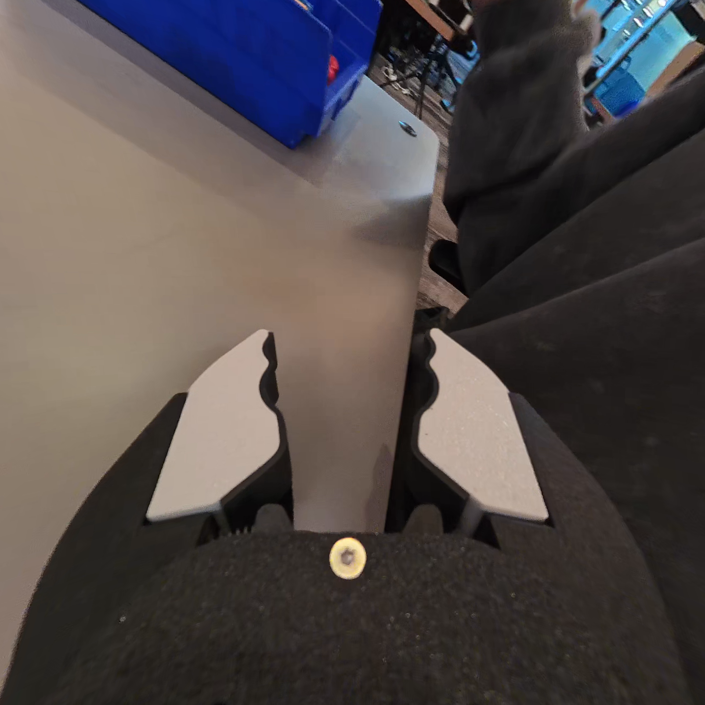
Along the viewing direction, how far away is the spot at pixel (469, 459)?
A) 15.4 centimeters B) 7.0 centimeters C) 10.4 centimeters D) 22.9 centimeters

B)

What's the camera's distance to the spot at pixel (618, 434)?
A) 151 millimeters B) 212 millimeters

A)

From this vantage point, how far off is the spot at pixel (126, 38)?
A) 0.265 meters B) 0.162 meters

A)

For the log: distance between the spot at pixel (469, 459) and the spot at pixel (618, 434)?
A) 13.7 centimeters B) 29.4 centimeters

A)

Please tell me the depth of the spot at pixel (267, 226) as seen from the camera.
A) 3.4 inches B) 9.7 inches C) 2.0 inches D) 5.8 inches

B)

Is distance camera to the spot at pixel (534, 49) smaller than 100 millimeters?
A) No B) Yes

A)

